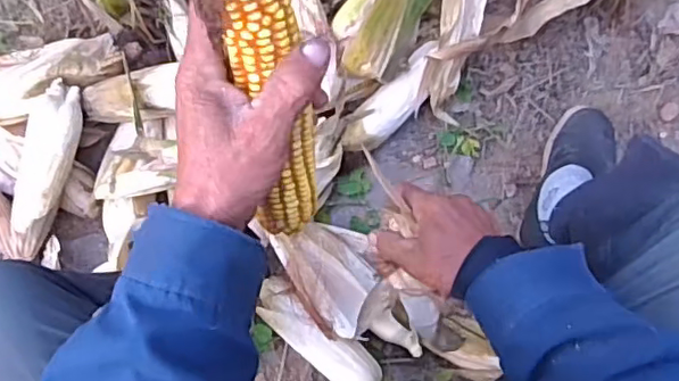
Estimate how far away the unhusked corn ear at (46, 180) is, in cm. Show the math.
Endpoints: (62, 81), (26, 260)
Real size ≈ 25.6 cm
Size in the image = √((62 − 26)² + (260 − 81)²) = 183 px
Focal length ≈ 640 px
Depth = focal length × real size / size in the image = 640 × 25.6 / 183 = 89.5 cm
